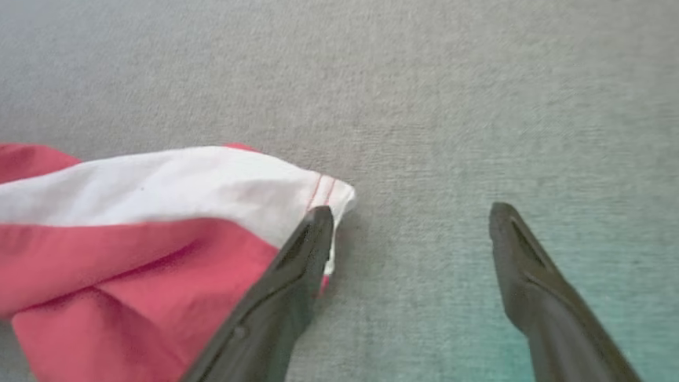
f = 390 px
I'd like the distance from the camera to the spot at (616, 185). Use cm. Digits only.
12.2
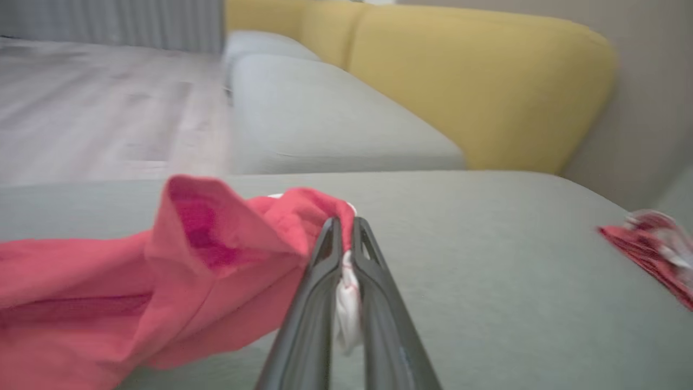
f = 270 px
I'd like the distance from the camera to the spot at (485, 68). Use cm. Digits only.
69.2
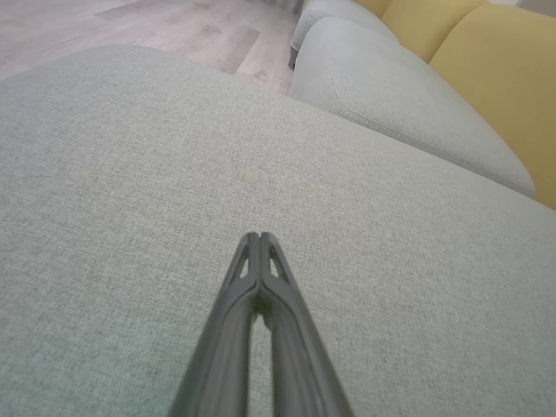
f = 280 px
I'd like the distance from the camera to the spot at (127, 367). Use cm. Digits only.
11.7
